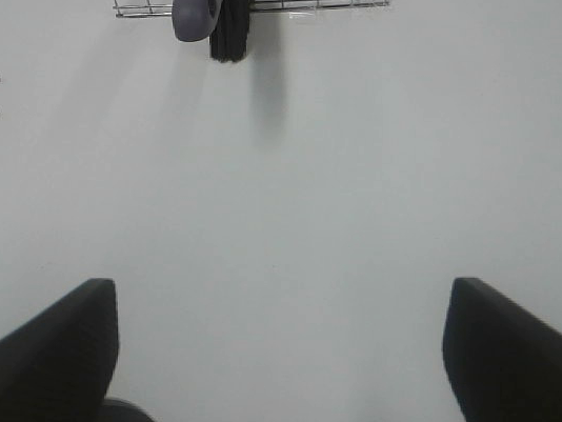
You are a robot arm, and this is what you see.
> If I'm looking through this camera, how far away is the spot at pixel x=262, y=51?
about 51.9 centimeters
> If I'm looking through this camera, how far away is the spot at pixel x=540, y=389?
about 8.5 centimeters
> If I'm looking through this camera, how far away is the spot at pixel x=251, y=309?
about 36.3 centimeters
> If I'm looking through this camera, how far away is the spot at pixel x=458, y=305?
about 11.5 centimeters
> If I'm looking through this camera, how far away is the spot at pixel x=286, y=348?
about 34.6 centimeters
